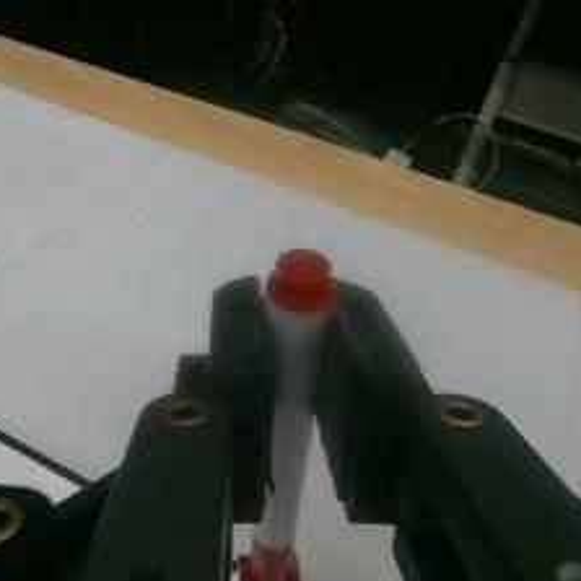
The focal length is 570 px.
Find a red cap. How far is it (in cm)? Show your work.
Location: (299, 291)
Edge pixels: (268, 281), (333, 281)
Apparent span = 333 - 268 = 65 px
Actual span ≈ 1.0 cm
Distance = focal length · actual span / apparent span = 570 · 1.0 / 65 = 8.8 cm
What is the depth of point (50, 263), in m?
0.26
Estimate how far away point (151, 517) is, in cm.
5.5
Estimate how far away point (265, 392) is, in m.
0.08
